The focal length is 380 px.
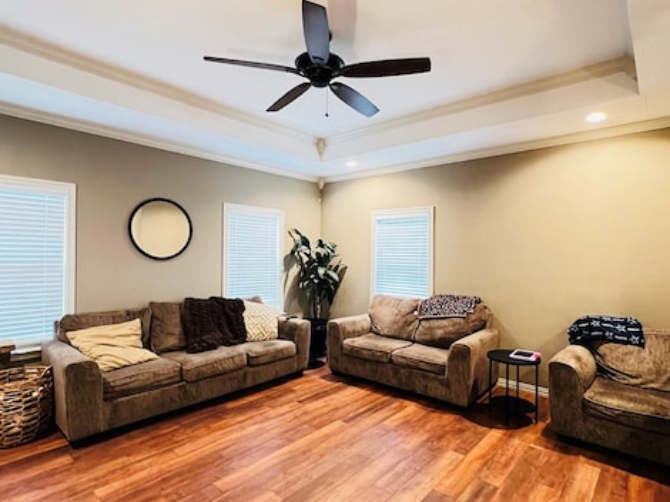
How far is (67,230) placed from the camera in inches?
148

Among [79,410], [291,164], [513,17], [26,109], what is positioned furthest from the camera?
[291,164]

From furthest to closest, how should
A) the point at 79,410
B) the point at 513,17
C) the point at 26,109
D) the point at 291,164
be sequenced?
1. the point at 291,164
2. the point at 26,109
3. the point at 79,410
4. the point at 513,17

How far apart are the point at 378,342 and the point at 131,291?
275cm

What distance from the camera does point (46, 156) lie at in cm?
365

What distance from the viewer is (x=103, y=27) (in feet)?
8.55

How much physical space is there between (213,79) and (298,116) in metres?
1.07

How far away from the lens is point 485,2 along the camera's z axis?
223 centimetres

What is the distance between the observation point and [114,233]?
4.06 meters

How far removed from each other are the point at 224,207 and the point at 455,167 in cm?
298

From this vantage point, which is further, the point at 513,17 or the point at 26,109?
the point at 26,109

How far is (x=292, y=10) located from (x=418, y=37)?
0.87 m

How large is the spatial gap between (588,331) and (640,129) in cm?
193

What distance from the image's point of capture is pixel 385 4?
2282mm

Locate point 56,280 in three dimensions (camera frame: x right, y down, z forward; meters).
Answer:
(-2.64, 0.28, 3.73)

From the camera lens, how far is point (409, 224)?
5.12 metres

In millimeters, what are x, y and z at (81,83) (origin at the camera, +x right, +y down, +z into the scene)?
(-1978, -1313, 3075)

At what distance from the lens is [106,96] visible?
10.6 ft

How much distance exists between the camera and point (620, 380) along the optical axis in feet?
9.97

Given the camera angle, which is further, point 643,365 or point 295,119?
point 295,119

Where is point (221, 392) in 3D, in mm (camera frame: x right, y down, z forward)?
(-1101, 1389, 3776)

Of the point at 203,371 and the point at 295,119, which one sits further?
the point at 295,119

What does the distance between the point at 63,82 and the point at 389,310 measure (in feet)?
12.6
